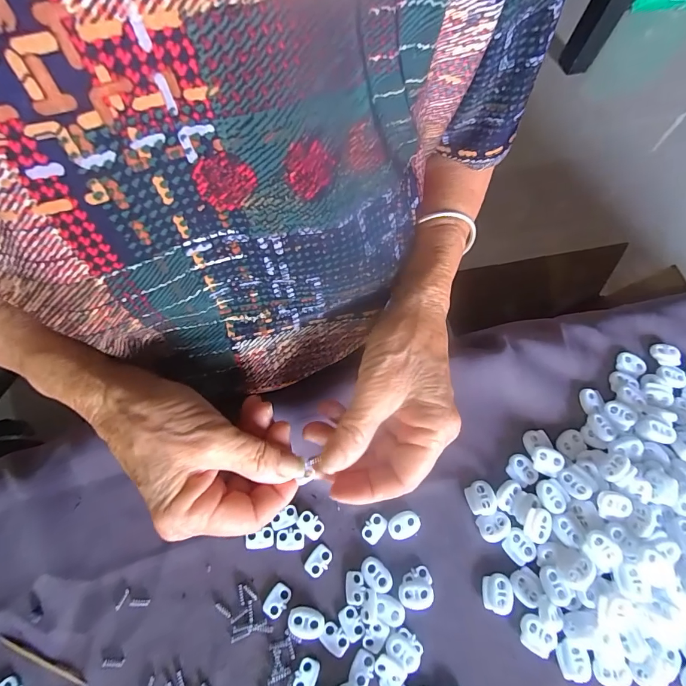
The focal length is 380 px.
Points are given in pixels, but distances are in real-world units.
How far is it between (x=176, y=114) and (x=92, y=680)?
0.305 meters

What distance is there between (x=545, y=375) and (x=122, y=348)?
0.991ft

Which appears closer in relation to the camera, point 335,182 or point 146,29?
point 146,29

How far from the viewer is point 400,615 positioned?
241mm

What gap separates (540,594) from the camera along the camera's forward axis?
0.808 feet

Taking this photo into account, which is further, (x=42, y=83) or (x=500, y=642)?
(x=500, y=642)

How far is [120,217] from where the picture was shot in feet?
0.507

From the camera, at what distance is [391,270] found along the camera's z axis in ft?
0.771

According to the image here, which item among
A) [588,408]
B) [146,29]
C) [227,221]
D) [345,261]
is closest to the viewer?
[146,29]

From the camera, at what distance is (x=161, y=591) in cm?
24.3

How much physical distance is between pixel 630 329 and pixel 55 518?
46.5 cm

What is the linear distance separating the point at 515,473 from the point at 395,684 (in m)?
0.151

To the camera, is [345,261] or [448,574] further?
[448,574]

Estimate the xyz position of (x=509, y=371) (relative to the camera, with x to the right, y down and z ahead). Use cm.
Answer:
(13.1, 2.2, 30.1)

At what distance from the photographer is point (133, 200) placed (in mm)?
153

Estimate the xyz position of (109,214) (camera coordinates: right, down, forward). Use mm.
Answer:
(-93, -51, 152)

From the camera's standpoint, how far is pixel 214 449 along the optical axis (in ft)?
0.636

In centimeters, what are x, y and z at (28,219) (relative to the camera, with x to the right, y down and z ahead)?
(-12.0, -4.7, 14.5)

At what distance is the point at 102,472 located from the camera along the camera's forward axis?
26.8 centimetres

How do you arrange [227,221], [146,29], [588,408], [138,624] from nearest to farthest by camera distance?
[146,29]
[227,221]
[138,624]
[588,408]

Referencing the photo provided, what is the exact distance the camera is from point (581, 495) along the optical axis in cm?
26.3

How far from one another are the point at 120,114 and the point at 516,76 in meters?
0.211
